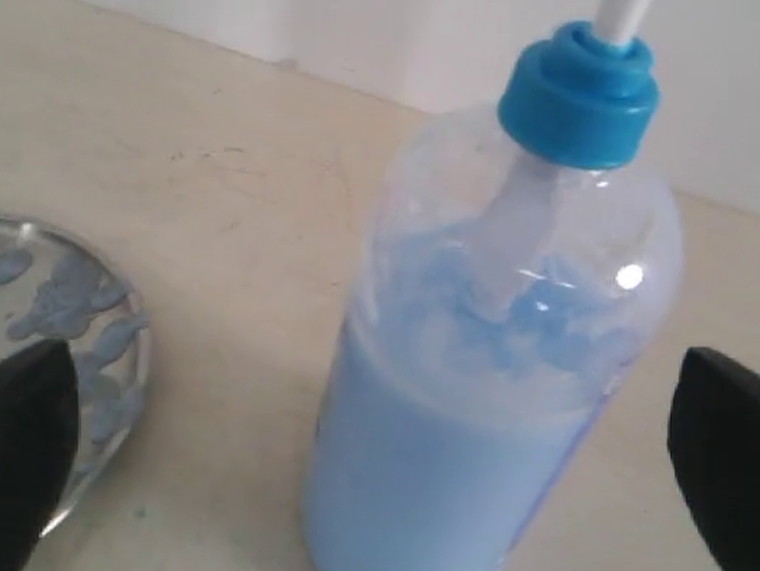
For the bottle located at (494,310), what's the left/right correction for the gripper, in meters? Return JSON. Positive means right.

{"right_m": 0.025}

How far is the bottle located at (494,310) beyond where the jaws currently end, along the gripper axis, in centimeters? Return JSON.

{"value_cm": 4.5}

